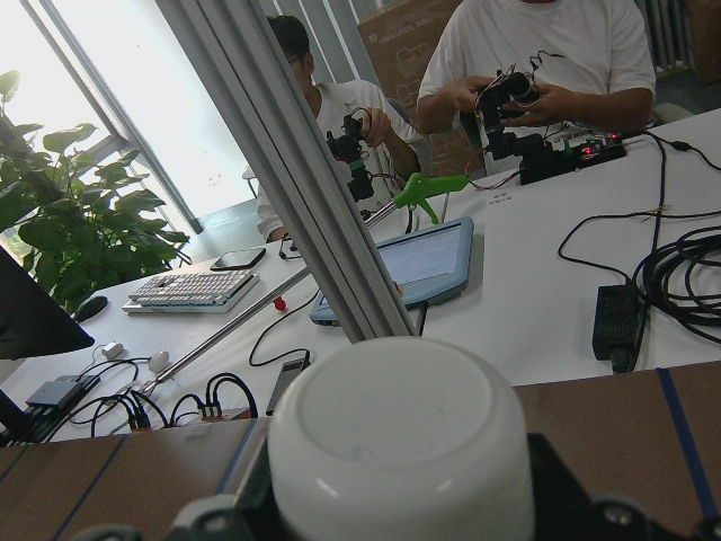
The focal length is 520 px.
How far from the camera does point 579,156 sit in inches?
40.53

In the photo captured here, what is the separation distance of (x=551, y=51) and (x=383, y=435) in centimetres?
140.7

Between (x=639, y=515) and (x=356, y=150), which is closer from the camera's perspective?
(x=639, y=515)

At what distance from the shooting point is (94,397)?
1090mm

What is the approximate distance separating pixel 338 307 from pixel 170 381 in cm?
63.8

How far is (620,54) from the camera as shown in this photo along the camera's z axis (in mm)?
1294

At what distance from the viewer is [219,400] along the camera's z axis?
0.870 metres

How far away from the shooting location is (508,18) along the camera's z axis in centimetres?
132.1

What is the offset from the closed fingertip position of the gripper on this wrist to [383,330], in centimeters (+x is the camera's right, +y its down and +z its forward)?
(0.8, 0.1, 35.0)

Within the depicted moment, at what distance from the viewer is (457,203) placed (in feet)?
3.668

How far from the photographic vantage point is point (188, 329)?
1162 mm

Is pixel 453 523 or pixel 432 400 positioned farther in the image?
pixel 432 400

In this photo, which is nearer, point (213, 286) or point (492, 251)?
point (492, 251)

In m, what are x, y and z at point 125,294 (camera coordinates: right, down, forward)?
(-0.689, 0.070, 1.521)

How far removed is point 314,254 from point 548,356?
0.367 metres

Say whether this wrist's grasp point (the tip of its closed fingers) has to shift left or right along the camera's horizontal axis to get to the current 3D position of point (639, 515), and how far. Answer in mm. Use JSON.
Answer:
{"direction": "right", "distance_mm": 45}

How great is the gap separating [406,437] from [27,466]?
0.947 meters

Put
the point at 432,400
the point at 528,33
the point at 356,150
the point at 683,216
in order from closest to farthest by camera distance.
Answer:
the point at 432,400
the point at 683,216
the point at 356,150
the point at 528,33

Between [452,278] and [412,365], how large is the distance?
0.721 m

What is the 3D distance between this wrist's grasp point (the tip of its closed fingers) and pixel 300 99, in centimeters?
31.4

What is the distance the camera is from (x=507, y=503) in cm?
10.8

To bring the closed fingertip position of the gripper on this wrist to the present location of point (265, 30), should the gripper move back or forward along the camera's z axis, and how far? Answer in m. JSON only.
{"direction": "forward", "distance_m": 0.216}

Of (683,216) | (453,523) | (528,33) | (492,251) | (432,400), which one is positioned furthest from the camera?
(528,33)

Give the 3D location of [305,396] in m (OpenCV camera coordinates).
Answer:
(-0.014, 0.031, 0.130)

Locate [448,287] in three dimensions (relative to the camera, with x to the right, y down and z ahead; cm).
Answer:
(13.7, 2.8, 83.2)

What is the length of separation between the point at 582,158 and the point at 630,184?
0.135 m

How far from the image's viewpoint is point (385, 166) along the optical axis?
147.4 centimetres
